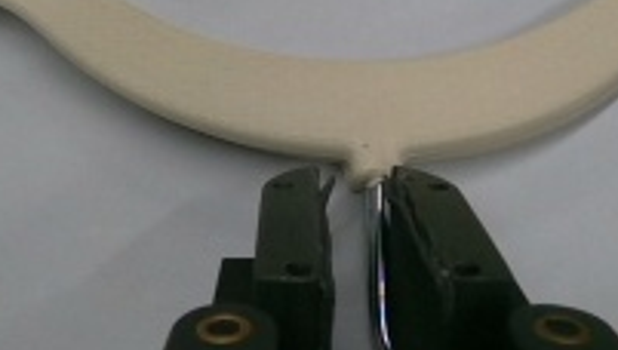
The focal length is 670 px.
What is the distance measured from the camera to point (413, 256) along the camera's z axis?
0.081 meters

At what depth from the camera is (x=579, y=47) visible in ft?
0.414

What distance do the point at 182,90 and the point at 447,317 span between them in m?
0.066

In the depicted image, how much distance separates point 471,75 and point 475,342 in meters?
0.049

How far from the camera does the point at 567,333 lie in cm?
6.9

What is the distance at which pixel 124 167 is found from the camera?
118 millimetres

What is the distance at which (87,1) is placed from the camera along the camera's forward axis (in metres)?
0.127

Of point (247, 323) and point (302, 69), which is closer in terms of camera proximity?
point (247, 323)

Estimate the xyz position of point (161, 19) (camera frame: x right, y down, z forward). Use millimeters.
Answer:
(-28, -29, 125)

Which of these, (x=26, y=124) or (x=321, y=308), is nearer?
(x=321, y=308)

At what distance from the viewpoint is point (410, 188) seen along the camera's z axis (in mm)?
91

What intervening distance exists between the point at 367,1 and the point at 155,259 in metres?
0.068

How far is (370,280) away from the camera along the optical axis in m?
0.096

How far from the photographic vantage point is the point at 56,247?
11.1 centimetres

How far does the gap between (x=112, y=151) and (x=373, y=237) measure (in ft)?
0.171

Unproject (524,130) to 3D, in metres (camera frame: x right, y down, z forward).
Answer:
(0.038, -0.008, 0.119)

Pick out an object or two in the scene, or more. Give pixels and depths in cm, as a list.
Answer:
- metal hook [376,265]: 9.5 cm
